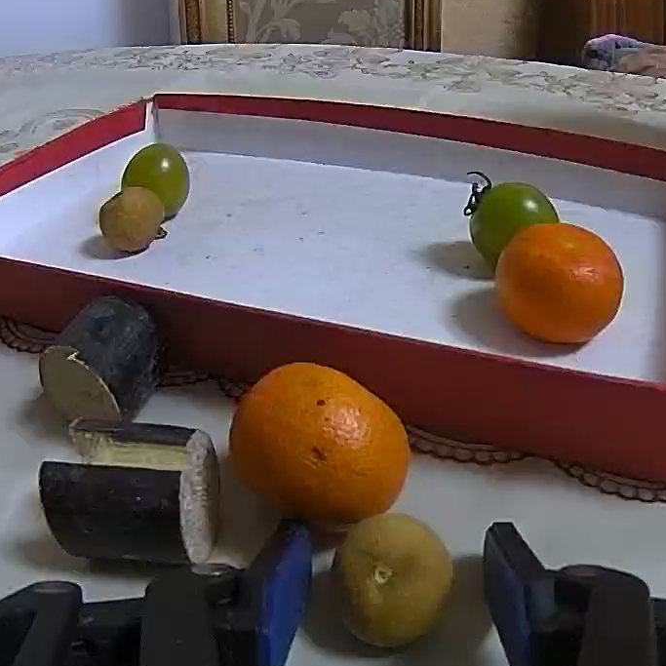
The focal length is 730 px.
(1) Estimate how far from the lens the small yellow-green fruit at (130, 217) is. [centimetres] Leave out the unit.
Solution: 28.5
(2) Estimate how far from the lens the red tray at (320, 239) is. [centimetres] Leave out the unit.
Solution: 30.4
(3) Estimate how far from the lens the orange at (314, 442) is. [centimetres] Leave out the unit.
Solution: 15.2
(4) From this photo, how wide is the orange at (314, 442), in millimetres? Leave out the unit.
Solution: 41
